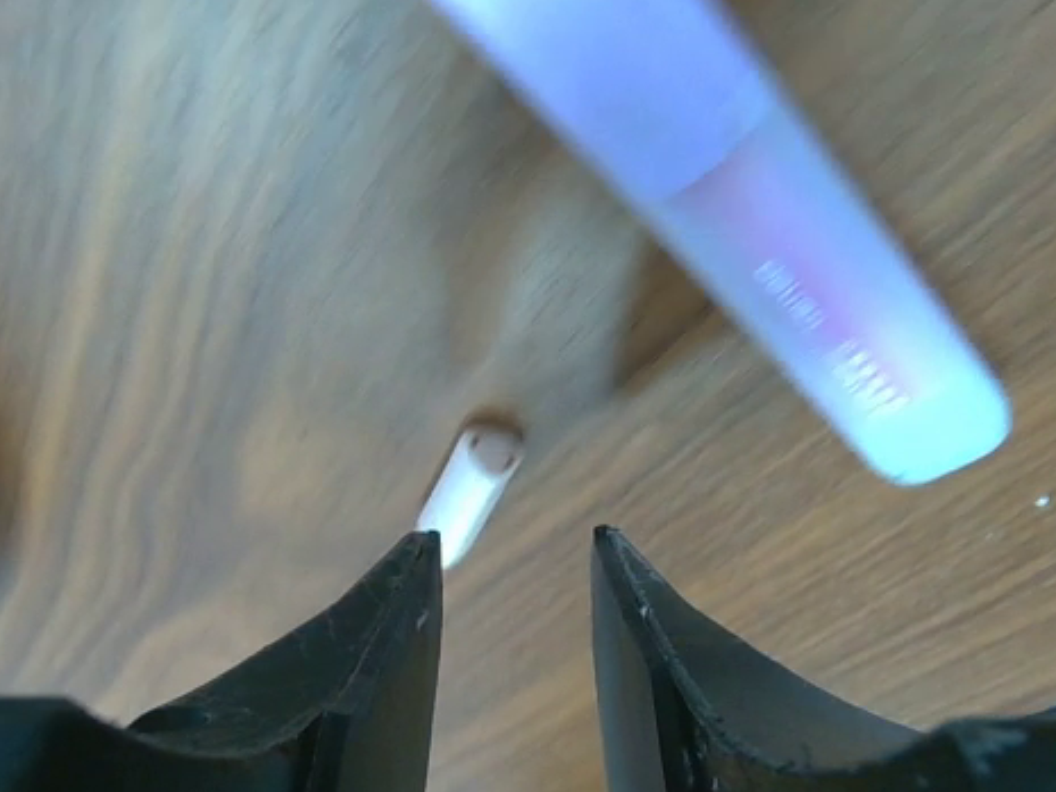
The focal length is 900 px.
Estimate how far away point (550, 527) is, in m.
0.19
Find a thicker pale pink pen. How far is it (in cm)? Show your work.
Location: (709, 162)
Edges: (647, 220), (783, 92)
Span in the image = sqrt((783 - 647)^2 + (220 - 92)^2) = 187 px
True span ≈ 2.2 cm
Depth = focal length * true span / span in the image = 900 * 2.2 / 187 = 10.6 cm
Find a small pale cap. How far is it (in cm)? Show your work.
Location: (466, 491)
Edges: (439, 471), (495, 501)
Span in the image = sqrt((495 - 439)^2 + (501 - 471)^2) = 64 px
True span ≈ 1.2 cm
Depth = focal length * true span / span in the image = 900 * 1.2 / 64 = 16.9 cm
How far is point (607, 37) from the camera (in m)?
0.10
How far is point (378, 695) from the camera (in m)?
0.09
